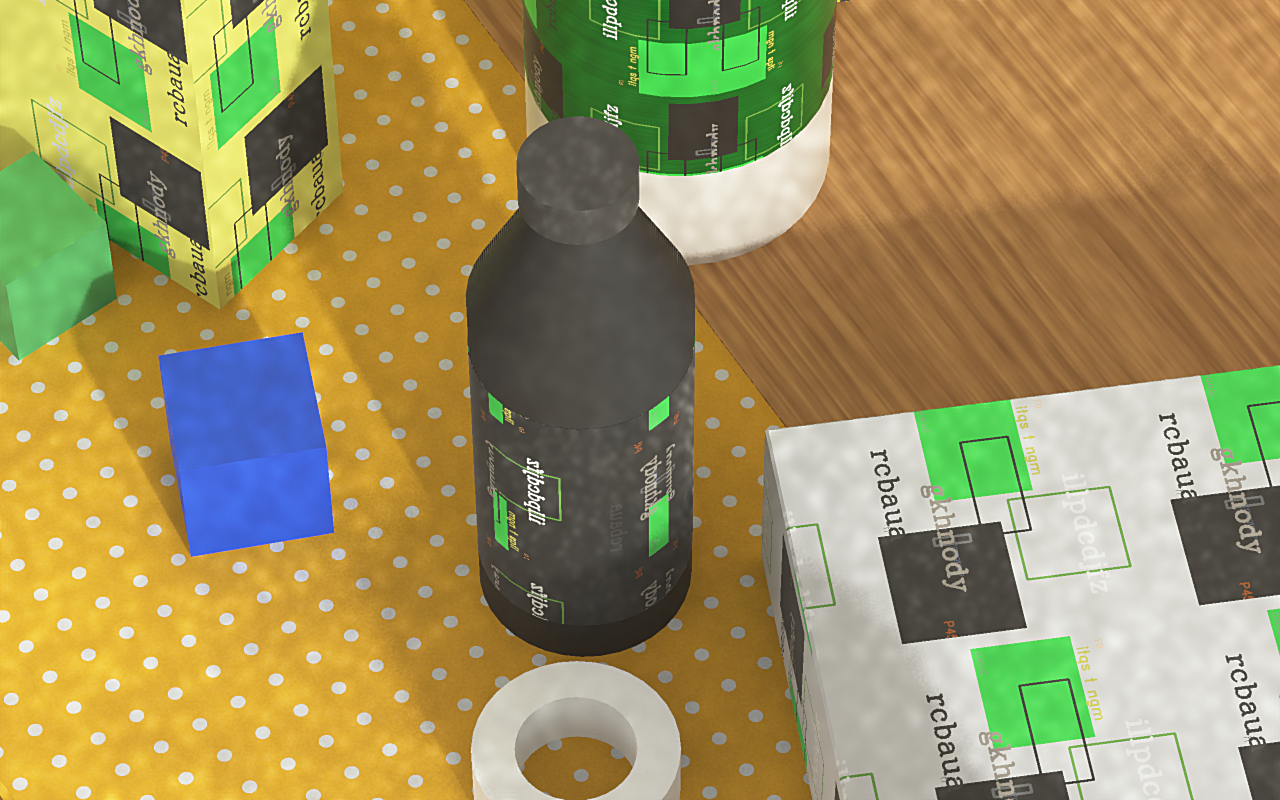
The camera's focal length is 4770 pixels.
I need to know if the cube located at 48,257 is closer than 50 centimetres to the camera.
=> No.
For this image, determine the depth of pixel 447,628. Give it in centimeters. Tell me briefly.
=> 129 centimetres or so.
Find the distance between pixel 150,181 and the camera. Give it in centimeters. Tell me briefly.
=> 133 centimetres or so.
